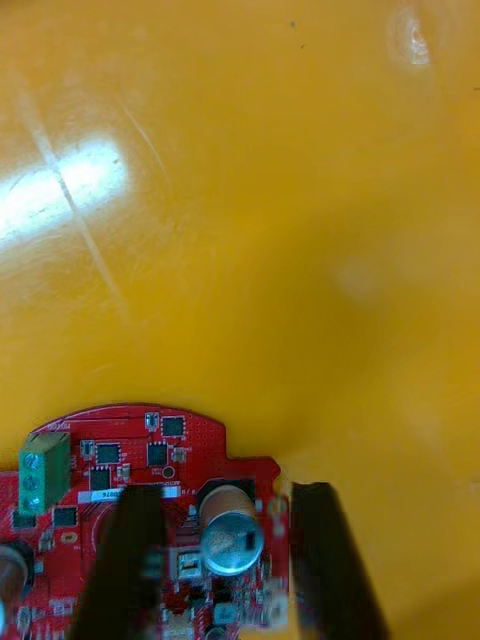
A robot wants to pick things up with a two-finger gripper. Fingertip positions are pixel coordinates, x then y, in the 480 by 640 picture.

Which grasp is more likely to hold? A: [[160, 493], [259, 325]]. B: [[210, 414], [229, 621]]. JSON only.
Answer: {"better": "B", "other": "misses"}

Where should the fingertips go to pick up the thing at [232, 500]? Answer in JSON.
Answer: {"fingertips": [[159, 534], [293, 501]]}

